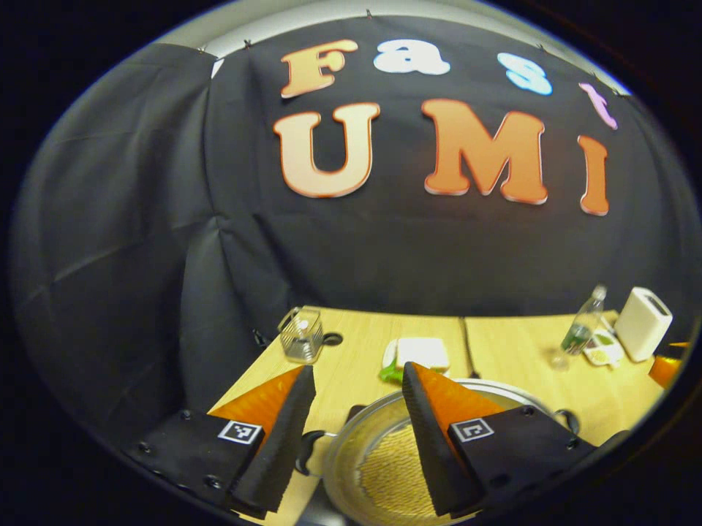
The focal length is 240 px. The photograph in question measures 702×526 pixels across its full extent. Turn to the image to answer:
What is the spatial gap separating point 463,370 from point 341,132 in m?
0.735

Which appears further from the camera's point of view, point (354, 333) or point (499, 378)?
point (354, 333)

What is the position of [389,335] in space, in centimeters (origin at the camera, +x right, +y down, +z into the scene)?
(10.8, 23.4, 62.6)

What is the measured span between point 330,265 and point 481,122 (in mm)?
646

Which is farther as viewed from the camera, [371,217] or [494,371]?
[371,217]

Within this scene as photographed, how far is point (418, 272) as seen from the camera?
2.167 ft

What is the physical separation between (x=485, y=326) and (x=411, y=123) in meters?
0.685

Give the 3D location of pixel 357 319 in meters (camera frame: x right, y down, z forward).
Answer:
(0.019, 0.203, 0.718)

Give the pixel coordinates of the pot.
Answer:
[391, 459]

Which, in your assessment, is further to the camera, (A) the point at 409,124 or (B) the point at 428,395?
(A) the point at 409,124

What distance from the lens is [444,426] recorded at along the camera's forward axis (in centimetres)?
7.1

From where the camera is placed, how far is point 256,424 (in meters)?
0.065

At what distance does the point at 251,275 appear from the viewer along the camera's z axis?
0.827 metres

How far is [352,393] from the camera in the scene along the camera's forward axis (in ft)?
1.371

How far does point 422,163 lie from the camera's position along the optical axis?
50.7 centimetres

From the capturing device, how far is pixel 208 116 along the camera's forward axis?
0.580 m

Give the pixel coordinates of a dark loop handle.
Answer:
(306, 449)

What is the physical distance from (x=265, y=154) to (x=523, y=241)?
0.799m

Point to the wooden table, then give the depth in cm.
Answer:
[354, 358], 53.6 cm

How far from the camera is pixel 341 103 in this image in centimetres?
48.1
